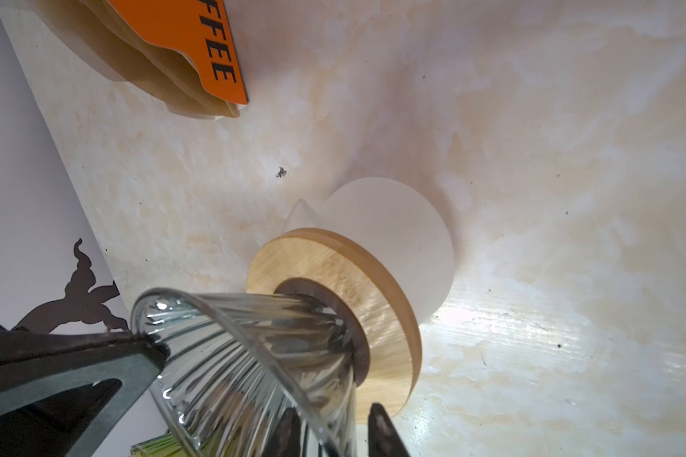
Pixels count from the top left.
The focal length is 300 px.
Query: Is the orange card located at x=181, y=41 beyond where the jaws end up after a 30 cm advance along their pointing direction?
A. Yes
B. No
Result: B
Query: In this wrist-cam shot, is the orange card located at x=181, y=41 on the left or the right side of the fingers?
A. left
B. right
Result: A
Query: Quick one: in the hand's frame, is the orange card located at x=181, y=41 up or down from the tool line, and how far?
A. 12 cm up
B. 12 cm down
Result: A
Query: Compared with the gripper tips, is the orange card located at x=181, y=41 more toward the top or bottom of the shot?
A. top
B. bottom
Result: A
